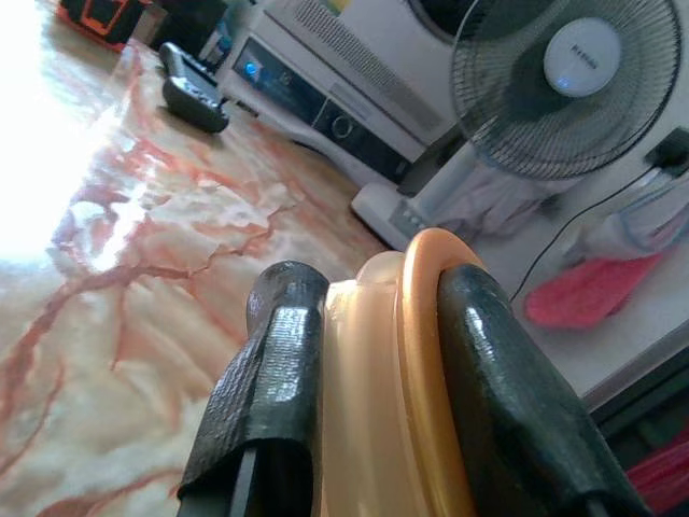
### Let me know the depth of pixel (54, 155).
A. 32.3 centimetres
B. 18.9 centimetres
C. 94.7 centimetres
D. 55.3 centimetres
A. 32.3 centimetres

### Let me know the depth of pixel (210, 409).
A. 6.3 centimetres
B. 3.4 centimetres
A. 6.3 centimetres

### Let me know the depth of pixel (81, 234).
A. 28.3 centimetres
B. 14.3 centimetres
A. 28.3 centimetres

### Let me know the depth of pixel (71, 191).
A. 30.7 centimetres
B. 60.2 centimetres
A. 30.7 centimetres

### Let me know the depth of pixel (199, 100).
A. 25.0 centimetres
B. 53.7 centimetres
B. 53.7 centimetres

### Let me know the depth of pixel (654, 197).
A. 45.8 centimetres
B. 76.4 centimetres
B. 76.4 centimetres

